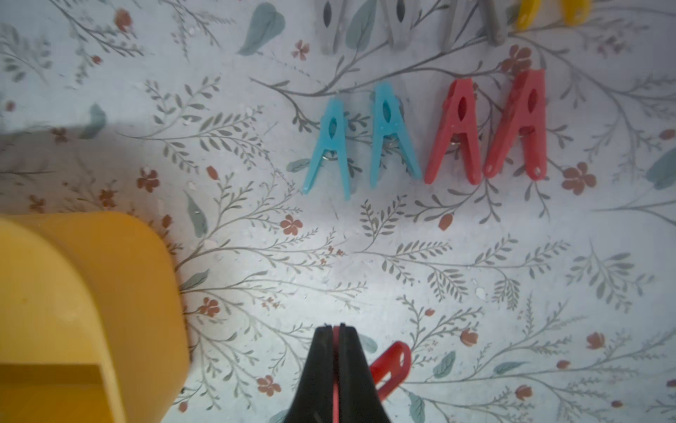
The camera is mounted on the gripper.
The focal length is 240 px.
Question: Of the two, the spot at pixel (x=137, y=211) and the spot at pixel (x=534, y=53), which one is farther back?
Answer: the spot at pixel (x=137, y=211)

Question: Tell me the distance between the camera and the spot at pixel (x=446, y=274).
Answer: 16.0 centimetres

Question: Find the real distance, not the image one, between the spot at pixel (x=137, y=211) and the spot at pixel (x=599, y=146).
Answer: 30.4 centimetres

